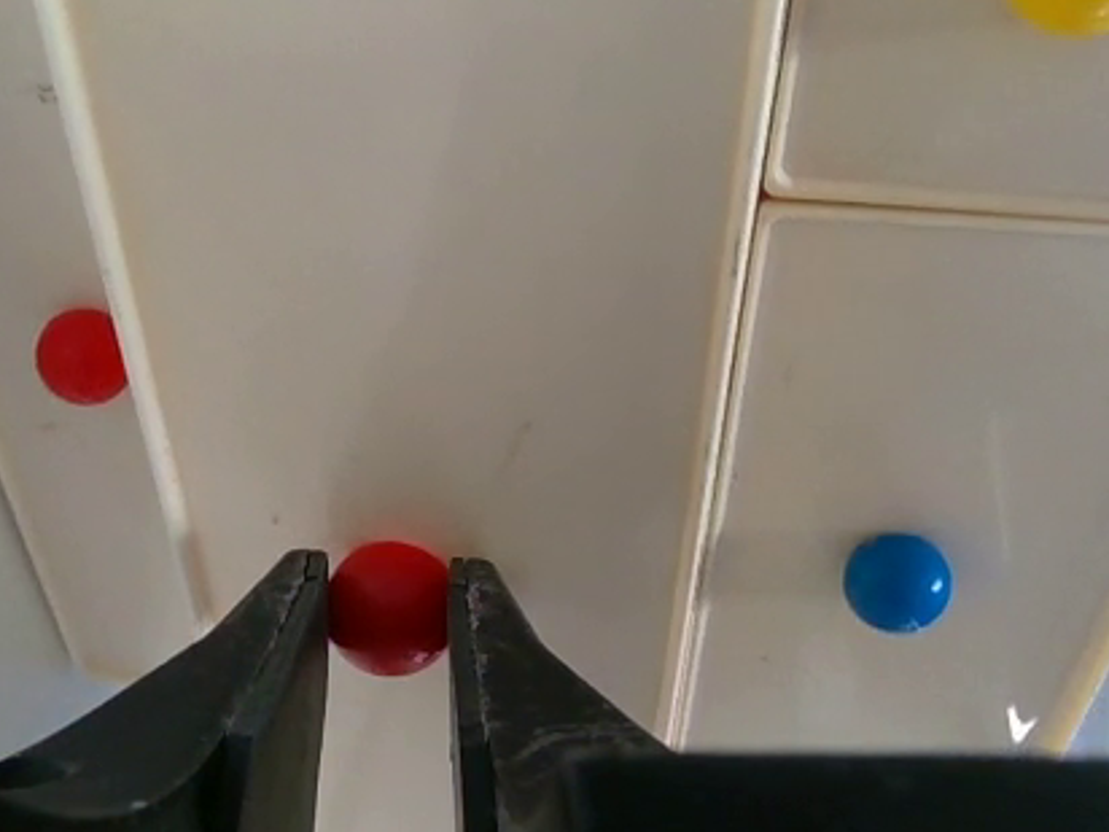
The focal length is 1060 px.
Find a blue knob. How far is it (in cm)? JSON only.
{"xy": [897, 582], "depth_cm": 19.8}
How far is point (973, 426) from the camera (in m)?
0.183
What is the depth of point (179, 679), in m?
0.097
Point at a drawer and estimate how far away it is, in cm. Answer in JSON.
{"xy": [927, 98], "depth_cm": 15.2}
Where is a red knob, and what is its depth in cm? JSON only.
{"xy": [388, 585], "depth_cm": 14.6}
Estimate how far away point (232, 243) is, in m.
0.137
